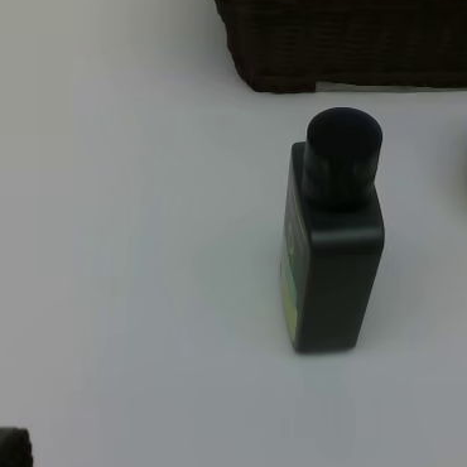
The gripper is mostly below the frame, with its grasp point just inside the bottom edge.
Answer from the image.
Distance from the fingertips to the dark brown basket at (308, 23): 15 inches.
Looking through the camera, the dark green pump bottle at (333, 221) is about 13 inches away.
